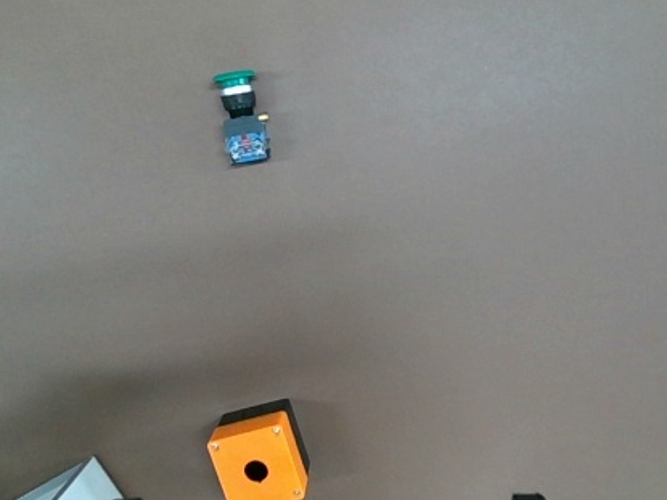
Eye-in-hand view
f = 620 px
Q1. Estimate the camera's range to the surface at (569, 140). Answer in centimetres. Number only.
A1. 56.7

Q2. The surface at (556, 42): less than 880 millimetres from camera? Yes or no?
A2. Yes.

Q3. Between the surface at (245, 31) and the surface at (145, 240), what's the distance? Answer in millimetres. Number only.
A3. 214

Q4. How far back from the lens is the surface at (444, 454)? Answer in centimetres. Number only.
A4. 62.5

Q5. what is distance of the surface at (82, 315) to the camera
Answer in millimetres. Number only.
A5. 619

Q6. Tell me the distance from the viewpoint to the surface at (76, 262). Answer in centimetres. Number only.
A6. 61.0

